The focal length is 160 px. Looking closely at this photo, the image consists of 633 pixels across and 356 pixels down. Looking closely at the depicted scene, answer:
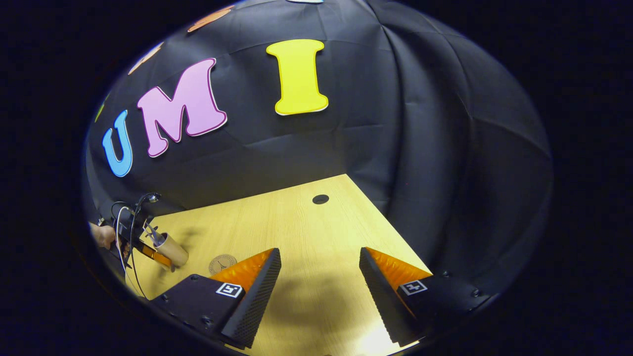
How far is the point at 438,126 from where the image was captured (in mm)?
347

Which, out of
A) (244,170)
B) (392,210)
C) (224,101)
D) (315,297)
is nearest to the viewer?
(315,297)

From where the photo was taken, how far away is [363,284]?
0.22 m

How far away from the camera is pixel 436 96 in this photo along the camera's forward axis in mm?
305

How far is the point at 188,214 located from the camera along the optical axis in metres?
0.54

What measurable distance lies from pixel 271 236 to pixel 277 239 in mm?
23

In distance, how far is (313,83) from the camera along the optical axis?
0.39 metres

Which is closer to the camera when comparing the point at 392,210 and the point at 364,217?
the point at 364,217

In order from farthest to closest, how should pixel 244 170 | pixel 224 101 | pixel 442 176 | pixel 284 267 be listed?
pixel 244 170 → pixel 442 176 → pixel 224 101 → pixel 284 267

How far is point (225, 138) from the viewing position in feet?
1.42

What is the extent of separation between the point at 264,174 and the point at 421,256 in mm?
789

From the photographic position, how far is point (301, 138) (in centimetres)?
50.1

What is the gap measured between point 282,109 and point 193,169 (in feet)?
1.31

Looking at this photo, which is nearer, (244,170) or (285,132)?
(285,132)

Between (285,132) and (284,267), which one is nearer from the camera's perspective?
(284,267)

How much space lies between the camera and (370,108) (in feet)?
1.52

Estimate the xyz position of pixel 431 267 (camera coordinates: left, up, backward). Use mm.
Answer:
(-542, -456, -499)

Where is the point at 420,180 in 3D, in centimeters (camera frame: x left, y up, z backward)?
(-35.3, 0.9, -45.9)

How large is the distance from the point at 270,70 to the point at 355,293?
0.64 metres

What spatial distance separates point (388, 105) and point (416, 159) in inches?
9.01

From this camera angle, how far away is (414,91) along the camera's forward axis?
35.3 centimetres

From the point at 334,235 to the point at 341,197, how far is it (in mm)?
170

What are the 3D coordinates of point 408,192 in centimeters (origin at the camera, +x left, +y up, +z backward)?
(-33.4, -4.1, -50.9)
